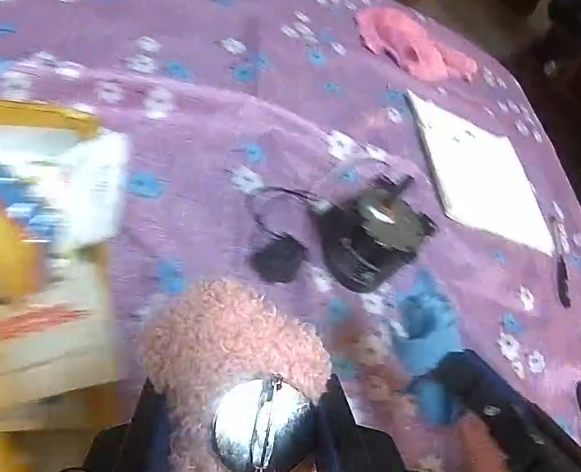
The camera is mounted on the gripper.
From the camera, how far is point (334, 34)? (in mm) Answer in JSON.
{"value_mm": 604}

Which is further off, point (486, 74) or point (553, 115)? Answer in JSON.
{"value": "point (553, 115)"}

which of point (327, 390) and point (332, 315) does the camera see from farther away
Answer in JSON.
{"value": "point (332, 315)"}

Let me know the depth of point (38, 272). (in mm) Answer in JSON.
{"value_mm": 198}

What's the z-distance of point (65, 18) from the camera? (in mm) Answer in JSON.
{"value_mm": 414}

